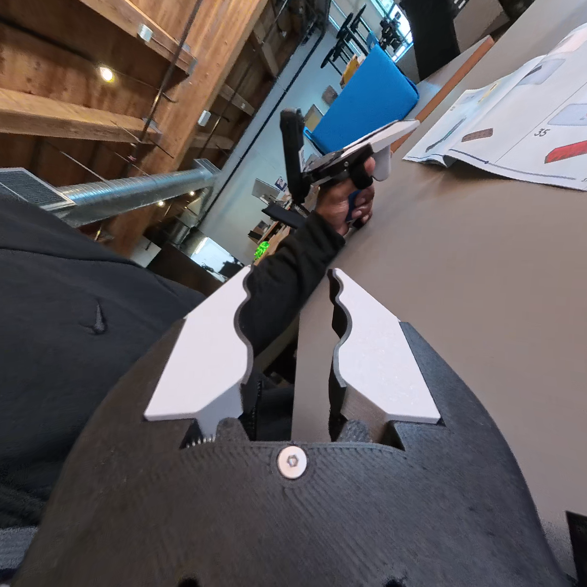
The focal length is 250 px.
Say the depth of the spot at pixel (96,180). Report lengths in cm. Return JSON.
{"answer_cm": 380.6}
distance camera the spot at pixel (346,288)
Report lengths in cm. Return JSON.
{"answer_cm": 11.5}
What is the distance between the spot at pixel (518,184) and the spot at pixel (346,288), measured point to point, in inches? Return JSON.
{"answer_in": 7.5}
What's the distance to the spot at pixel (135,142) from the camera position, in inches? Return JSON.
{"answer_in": 147.3}
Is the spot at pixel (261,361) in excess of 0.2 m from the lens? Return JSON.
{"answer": true}
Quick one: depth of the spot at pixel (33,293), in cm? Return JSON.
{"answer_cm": 22.0}
